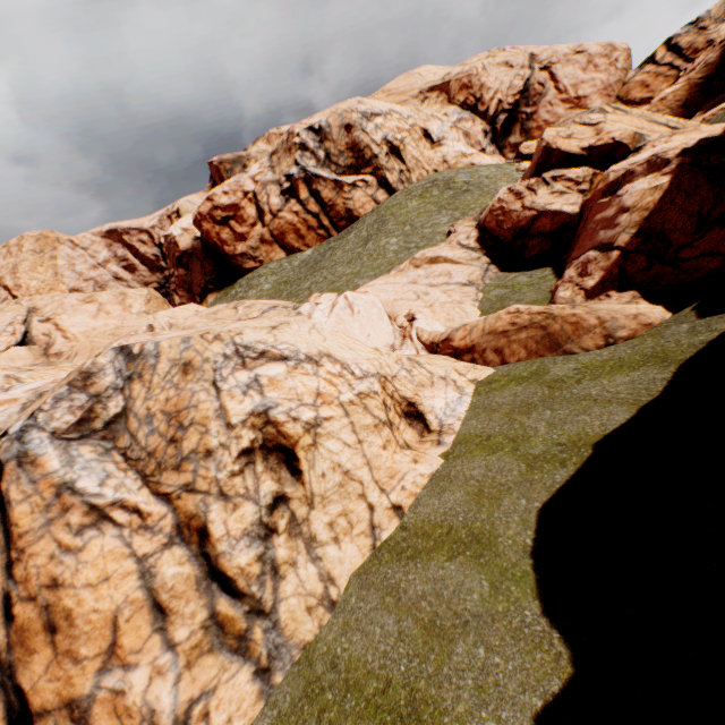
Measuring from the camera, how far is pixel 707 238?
1166 centimetres

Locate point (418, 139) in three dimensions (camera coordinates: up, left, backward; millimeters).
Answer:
(30281, -7628, -49312)

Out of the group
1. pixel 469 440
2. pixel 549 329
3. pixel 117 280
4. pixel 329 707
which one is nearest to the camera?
pixel 329 707

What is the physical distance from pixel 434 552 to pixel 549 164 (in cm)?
2296

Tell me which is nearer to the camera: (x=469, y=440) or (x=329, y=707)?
(x=329, y=707)

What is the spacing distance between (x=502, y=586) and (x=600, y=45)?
256 feet

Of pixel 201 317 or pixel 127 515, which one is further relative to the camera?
pixel 201 317

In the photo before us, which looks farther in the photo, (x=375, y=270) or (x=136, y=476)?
(x=375, y=270)

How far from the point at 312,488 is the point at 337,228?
42409 millimetres

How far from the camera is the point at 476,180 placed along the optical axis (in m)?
39.8

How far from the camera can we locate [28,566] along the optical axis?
713 centimetres

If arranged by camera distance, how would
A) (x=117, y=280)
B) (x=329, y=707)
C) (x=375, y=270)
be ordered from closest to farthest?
(x=329, y=707), (x=375, y=270), (x=117, y=280)

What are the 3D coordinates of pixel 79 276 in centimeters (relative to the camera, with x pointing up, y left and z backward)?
(1562, 5161, -6619)

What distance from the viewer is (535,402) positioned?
10461 mm

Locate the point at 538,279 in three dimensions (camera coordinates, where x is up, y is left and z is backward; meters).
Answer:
(4.30, -9.09, -18.70)

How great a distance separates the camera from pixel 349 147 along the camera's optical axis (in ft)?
149

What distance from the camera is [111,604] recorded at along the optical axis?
6848mm

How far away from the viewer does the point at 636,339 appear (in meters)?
10.5

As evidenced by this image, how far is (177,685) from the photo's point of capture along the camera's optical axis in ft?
21.6

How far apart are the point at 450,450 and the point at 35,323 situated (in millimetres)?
43500

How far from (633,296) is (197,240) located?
5595 centimetres

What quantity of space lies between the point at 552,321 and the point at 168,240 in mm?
59144

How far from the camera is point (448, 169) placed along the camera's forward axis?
5169 centimetres
